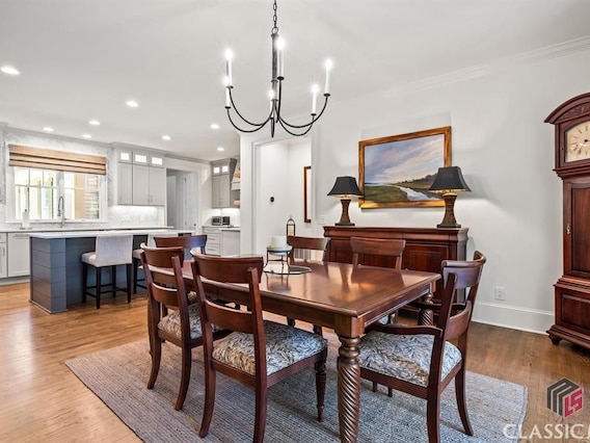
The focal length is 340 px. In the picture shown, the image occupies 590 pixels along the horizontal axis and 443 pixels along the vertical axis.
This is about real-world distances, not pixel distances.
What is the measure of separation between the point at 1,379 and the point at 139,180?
17.9 feet

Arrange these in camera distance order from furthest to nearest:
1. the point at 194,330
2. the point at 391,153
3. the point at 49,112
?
1. the point at 49,112
2. the point at 391,153
3. the point at 194,330

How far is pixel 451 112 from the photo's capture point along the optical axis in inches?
142

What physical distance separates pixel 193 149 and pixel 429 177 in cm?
535

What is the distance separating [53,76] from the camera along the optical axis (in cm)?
366

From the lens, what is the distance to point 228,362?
63.5 inches

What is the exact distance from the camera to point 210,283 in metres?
1.82

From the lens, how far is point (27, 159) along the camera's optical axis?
594 centimetres

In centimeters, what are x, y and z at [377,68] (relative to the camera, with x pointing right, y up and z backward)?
(83, 153, -344)

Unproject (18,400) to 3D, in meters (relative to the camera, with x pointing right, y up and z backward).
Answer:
(-1.60, -1.04, -2.02)

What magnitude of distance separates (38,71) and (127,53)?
114 cm

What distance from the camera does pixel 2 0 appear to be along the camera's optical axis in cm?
237

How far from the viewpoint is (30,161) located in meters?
5.98

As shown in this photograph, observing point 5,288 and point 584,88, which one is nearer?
point 584,88

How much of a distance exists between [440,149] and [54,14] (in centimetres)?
356

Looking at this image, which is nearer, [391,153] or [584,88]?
[584,88]

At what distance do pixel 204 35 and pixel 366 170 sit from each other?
2288mm

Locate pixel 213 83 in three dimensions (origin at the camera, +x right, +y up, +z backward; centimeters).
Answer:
(-91, 154, -386)

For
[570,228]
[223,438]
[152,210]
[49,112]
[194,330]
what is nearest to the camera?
[223,438]

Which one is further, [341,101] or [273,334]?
[341,101]

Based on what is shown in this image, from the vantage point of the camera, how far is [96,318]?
11.9ft

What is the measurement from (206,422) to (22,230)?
5.71 meters

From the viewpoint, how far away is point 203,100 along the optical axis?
4.42 meters
